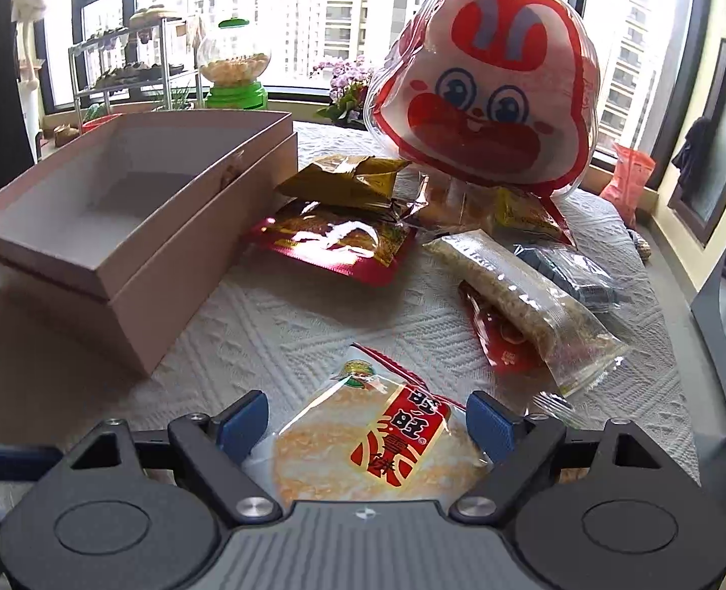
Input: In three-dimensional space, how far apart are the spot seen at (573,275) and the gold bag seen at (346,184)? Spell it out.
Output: Sixteen centimetres
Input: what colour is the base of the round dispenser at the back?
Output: Bright green
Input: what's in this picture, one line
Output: A robot gripper over a cloth-covered table with assorted packaged snacks, an open box and a rabbit-face package near some windows.
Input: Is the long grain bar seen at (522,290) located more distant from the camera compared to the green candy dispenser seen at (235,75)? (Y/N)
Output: N
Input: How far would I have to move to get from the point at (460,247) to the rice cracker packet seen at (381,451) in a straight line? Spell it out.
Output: Twelve centimetres
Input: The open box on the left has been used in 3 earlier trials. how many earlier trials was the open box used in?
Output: The open box was used in 3 earlier trials.
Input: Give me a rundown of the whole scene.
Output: A gripper is reaching over a table with a pale textured cloth, with a wrapped snack between its fingers. An open box sits on the left, more snack packets are spread to the right, and a large rabbit-face package stands behind them. Windows at the back look out on tall buildings.
